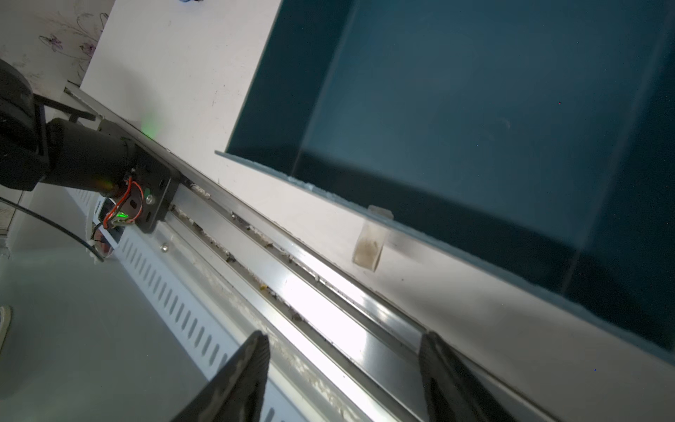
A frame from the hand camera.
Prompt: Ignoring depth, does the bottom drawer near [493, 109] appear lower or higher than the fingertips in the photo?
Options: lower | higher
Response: higher

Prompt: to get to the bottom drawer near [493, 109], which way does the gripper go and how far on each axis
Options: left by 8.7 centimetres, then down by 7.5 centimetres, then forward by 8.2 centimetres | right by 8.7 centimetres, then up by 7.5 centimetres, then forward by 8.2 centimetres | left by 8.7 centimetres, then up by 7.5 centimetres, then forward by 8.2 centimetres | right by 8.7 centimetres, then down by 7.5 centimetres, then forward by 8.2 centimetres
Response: right by 8.7 centimetres, then up by 7.5 centimetres, then forward by 8.2 centimetres

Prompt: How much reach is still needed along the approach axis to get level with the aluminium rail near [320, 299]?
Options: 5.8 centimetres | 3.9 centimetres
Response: 5.8 centimetres

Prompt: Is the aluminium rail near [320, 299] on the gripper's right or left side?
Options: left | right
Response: left

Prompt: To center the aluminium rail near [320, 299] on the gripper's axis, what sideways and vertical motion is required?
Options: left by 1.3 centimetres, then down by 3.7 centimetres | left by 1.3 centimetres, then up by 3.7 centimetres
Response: left by 1.3 centimetres, then down by 3.7 centimetres

